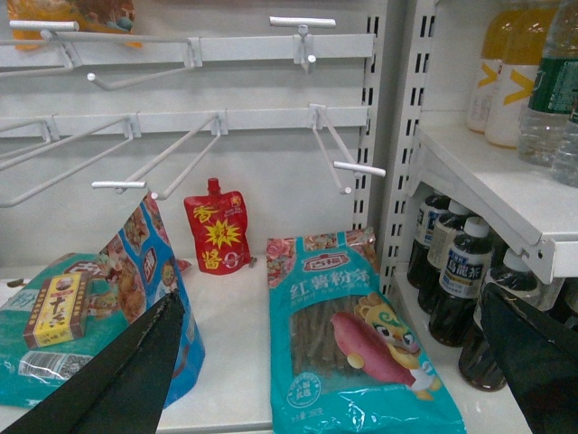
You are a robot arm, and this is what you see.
Prompt: Can you tell me how I should move the hand, sideways, vertically and forward or back, to get to the teal noodle bag seen at x=352, y=371? No need to be exact.
Response: That's 6 cm to the right, 29 cm down and 20 cm forward.

